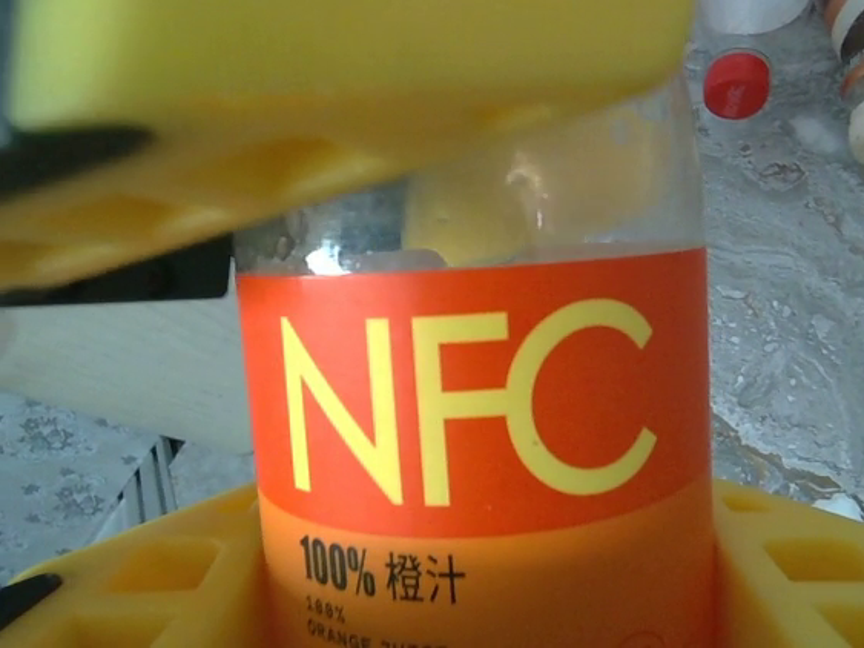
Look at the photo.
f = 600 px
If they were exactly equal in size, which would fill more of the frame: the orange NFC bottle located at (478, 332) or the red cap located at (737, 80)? the orange NFC bottle
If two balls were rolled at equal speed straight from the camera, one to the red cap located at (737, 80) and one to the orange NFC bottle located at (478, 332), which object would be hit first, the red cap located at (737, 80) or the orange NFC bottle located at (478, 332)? the orange NFC bottle
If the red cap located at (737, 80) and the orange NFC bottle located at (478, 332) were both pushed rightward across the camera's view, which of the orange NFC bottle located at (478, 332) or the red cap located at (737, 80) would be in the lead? the red cap
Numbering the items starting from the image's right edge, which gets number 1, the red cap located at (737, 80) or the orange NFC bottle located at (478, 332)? the red cap
